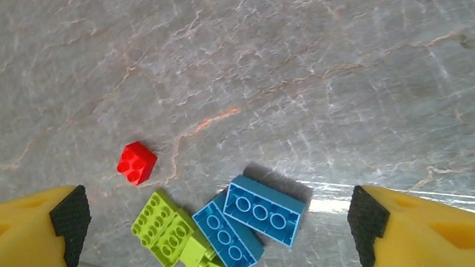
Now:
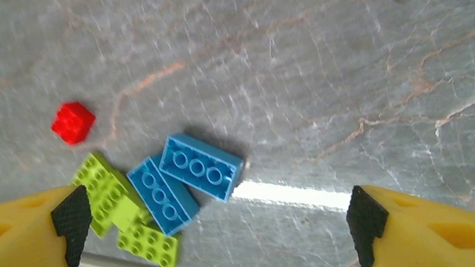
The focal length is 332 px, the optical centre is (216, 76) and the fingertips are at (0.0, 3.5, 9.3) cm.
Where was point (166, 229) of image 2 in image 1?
out of view
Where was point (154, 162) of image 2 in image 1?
[218, 205]
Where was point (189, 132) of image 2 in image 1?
[249, 174]
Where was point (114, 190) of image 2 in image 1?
[179, 227]
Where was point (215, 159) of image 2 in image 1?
[278, 205]
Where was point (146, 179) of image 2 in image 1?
[211, 221]
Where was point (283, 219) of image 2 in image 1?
[349, 262]
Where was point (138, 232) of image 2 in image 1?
out of view
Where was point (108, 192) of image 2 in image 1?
[174, 229]
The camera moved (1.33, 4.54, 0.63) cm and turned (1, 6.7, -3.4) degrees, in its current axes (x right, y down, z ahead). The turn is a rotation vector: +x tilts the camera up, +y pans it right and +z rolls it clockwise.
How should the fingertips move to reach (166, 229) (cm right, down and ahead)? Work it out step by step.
Same point in image 1: out of view, so can't triangulate
Depth ≈ 28.4 cm
Right of the camera ≈ -4.4 cm
Down from the camera ≈ 13.2 cm
Offset = (right, down, depth) − fingertips = (-4.4, 13.2, 28.4) − (0.0, 3.5, 9.3) = (-4.4, 9.7, 19.1) cm
If I closed now, would that point be between the fingertips? no
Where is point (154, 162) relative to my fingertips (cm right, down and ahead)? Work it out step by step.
Same point in image 1: (218, 205)
Lens distortion: small
Corrected for the turn = (218, 205) rotated by (-1, -6.7, 3.4) degrees = (171, 211)
Shift in y = 211 − 162 = 49 px
Pixels from centre = 211 − 76 = 135 px
Depth = (focal length × move down − pixels from centre × move ahead) ÷ shift = (332 × 4.54 − 135 × 0.63) ÷ 49 = (1507.28 − 85.05) ÷ 49 = 1422.23 ÷ 49 = 29.0 cm
Right of the camera = (x − centre x) × depth ÷ focal length = (154 − 216) × 29.0 ÷ 332 = -5.4 cm
Down from the camera = (y − centre y) × depth ÷ focal length = (162 − 76) × 29.0 ÷ 332 = 7.5 cm
Offset = (right, down, depth) − fingertips = (-5.4, 7.5, 29.0) − (0.0, 3.5, 9.3) = (-5.4, 4.0, 19.7) cm
If I closed now, would that point be between the fingertips? no
